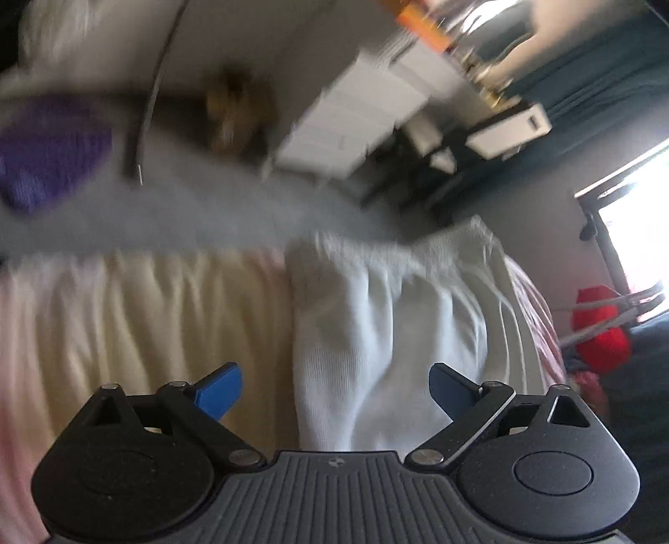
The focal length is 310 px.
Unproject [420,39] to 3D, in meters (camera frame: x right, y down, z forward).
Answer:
(0.247, -0.737, 0.677)

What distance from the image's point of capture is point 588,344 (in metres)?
1.081

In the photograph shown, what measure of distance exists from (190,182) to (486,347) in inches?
41.05

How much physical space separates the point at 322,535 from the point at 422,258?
36.4 cm

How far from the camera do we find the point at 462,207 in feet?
5.974

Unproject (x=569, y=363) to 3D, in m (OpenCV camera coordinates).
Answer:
(1.188, 0.372, 1.240)

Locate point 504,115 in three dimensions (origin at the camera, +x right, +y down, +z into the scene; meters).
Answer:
(0.642, -0.670, 0.935)

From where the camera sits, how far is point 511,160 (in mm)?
1523

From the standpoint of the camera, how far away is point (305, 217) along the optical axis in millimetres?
1247

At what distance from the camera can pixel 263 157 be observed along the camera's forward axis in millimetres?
1228

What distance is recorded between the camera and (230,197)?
105.8 cm

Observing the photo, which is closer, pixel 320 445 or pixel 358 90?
pixel 320 445

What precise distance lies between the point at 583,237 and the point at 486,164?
2.355 ft

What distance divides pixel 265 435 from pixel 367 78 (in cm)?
98.7

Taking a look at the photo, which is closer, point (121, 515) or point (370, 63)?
point (121, 515)

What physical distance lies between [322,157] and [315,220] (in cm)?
26.3

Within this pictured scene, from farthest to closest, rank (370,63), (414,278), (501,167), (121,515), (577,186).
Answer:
(501,167) > (577,186) > (370,63) > (414,278) > (121,515)

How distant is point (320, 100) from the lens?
2.847 ft

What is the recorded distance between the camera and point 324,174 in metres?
1.342

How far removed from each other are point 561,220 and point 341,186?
4.147ft

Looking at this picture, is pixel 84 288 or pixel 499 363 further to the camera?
pixel 499 363

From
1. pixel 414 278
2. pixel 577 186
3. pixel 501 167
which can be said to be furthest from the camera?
pixel 501 167

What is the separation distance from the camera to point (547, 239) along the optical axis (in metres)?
1.482
